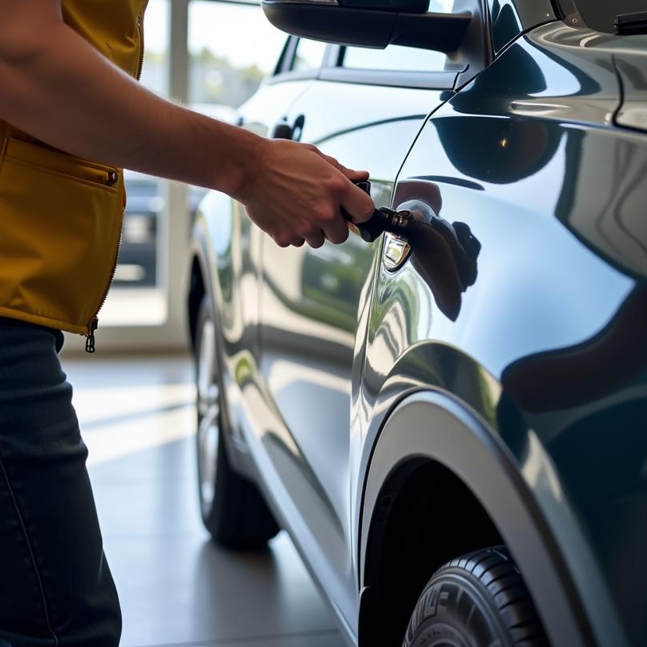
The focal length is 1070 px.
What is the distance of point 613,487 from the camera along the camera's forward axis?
28.3 inches

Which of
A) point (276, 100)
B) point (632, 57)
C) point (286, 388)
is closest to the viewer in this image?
point (632, 57)

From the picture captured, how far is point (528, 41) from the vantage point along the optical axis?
1.08 metres

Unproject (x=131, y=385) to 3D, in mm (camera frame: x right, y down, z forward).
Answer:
(-761, 246, 4285)

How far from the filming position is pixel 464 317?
0.94m

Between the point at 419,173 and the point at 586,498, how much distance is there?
0.49 meters

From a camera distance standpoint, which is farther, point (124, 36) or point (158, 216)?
point (158, 216)

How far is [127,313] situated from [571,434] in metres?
4.53

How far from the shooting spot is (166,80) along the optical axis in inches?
196

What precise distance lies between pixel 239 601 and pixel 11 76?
5.26 feet

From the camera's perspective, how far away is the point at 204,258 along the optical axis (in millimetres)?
2372

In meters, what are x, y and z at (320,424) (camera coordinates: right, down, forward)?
(0.00, 0.14, 1.47)

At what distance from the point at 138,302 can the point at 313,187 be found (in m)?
4.23

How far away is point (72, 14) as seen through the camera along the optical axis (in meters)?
0.99

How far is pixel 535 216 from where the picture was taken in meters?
0.87

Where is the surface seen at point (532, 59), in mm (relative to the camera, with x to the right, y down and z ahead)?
(206, -261, 1048)

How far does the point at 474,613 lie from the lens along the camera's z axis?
3.05ft

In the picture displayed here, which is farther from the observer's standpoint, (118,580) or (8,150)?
(118,580)

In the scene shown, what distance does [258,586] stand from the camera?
2.35 m

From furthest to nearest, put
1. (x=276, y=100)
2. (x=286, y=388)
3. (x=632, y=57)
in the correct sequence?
(x=276, y=100), (x=286, y=388), (x=632, y=57)

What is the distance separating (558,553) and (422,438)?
0.88 ft

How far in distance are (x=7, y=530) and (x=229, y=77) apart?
436 cm

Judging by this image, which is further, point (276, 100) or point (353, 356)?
point (276, 100)
